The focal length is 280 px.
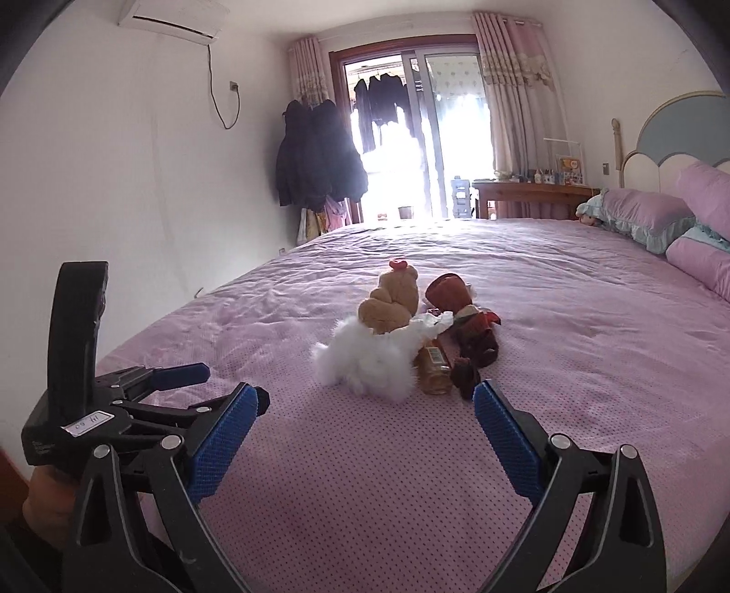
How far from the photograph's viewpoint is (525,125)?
178.0 cm

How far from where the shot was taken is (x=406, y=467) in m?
0.191

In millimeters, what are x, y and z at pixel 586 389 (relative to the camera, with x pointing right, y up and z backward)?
(235, -87, -216)

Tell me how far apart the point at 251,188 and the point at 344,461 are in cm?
211.1

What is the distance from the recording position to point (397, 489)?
0.173 metres

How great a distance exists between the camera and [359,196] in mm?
2433

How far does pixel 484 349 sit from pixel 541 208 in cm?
241.7

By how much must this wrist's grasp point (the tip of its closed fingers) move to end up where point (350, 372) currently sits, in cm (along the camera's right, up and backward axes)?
(-1.5, -2.9, -14.4)

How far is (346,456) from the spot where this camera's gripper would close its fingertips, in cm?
11.5

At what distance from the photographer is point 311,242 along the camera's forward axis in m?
1.254

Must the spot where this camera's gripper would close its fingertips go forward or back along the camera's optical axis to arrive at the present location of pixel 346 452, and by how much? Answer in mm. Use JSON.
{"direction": "forward", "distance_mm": 81}

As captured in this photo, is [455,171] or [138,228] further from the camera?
[455,171]

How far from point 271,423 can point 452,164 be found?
8.997 ft

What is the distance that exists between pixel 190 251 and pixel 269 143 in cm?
120.5

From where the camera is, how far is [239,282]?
753mm

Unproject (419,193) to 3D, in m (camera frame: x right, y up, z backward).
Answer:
(0.564, 1.157, -2.653)

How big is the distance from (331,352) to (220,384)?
15.8 centimetres

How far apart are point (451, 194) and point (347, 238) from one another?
1377mm

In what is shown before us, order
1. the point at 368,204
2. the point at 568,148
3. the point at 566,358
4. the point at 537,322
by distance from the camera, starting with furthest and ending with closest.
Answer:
the point at 368,204 > the point at 568,148 > the point at 537,322 > the point at 566,358

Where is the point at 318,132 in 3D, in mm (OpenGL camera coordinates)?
(-385, 1472, -2023)

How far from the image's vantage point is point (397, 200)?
278.8 cm

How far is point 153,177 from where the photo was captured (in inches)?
41.55

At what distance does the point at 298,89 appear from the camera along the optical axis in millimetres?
2072

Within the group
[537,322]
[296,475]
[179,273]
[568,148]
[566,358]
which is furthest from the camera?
[568,148]

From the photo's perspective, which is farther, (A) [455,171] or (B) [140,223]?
(A) [455,171]

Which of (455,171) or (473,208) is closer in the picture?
(473,208)

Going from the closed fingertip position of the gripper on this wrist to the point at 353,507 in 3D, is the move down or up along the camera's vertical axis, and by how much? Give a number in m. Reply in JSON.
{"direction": "down", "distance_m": 0.106}
